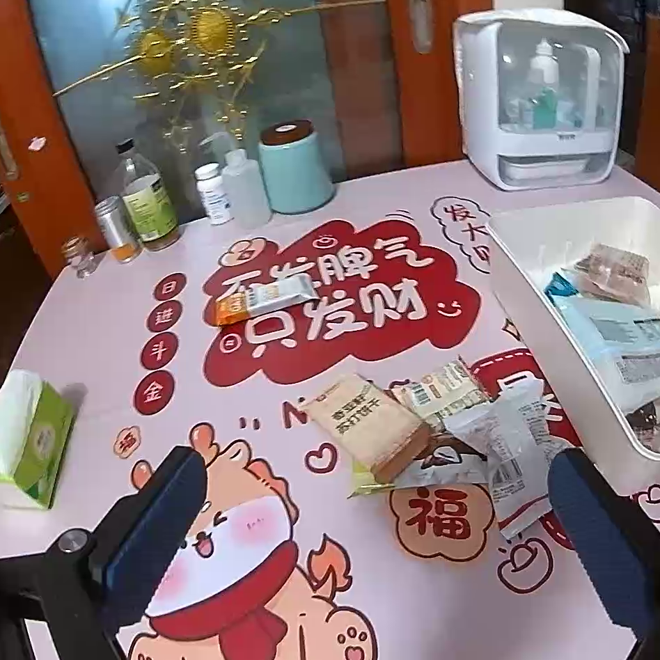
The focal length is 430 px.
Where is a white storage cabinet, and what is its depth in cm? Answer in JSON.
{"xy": [541, 97], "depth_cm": 57.5}
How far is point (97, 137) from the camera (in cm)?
59.4
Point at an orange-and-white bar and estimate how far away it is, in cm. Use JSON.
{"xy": [263, 302], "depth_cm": 49.4}
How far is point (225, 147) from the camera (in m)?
0.68
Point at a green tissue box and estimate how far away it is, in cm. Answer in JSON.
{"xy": [32, 441], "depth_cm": 33.2}
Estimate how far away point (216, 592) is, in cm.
27.9
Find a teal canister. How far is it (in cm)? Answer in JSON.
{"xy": [295, 166], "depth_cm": 62.4}
